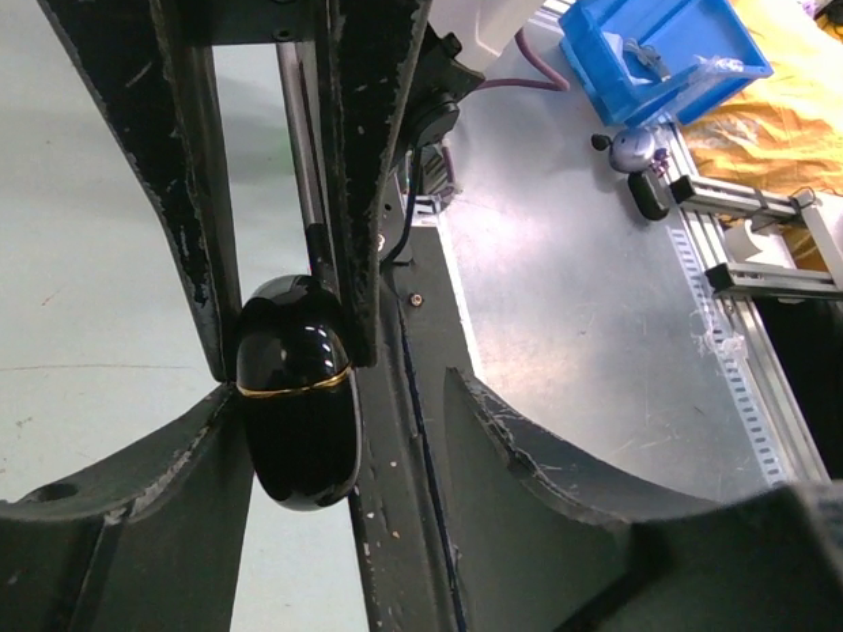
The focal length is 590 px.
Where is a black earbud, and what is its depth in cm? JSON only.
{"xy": [294, 370], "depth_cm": 10.5}
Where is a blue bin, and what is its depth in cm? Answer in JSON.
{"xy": [671, 19], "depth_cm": 79.2}
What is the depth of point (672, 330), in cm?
60.8
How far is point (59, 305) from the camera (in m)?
0.341
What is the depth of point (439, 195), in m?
0.521
